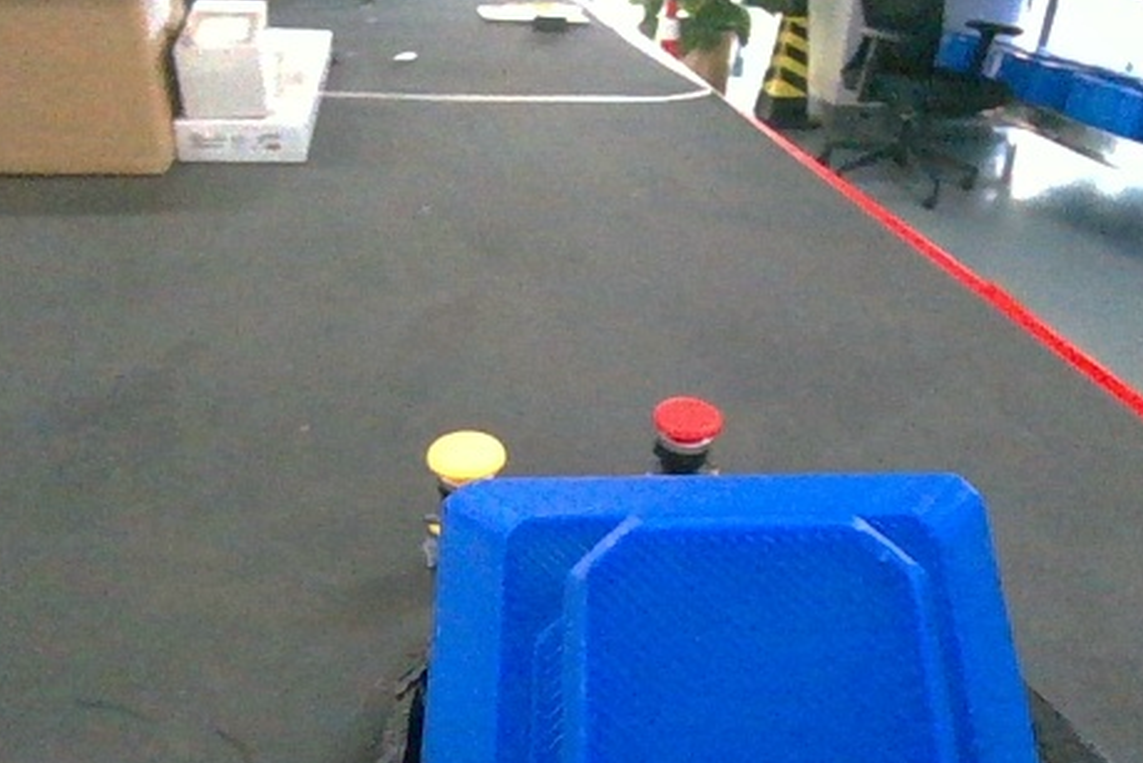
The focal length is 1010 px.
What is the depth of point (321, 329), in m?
0.801
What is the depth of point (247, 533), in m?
0.570
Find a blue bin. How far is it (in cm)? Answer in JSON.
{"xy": [731, 761], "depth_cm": 6.6}
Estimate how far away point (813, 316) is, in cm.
89.0
